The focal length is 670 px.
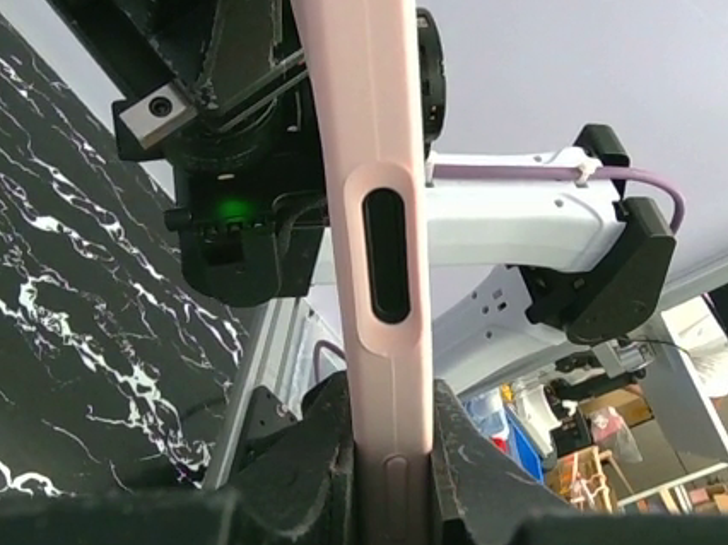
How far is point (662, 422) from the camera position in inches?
47.39

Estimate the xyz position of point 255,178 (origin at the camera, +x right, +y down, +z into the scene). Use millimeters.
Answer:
(-48, -42, 303)

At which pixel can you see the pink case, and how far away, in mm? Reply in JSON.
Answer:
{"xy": [381, 229], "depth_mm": 83}

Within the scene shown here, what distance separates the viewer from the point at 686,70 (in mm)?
724

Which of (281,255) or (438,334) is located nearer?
(281,255)

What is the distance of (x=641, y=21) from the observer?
69.8 centimetres

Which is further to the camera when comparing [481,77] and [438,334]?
[481,77]

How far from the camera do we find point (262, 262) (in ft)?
1.014

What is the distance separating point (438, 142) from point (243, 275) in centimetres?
52.6

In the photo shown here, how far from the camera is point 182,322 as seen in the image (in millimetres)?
669

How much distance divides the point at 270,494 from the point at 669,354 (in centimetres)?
113.5

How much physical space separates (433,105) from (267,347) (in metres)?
0.542

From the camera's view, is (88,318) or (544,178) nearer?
(544,178)

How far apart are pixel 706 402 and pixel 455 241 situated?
871 mm

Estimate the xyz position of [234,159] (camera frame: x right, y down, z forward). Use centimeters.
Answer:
(-5.3, -4.7, 28.3)

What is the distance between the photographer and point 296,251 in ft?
1.082

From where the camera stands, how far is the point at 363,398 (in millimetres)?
94

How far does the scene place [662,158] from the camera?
78.5 centimetres
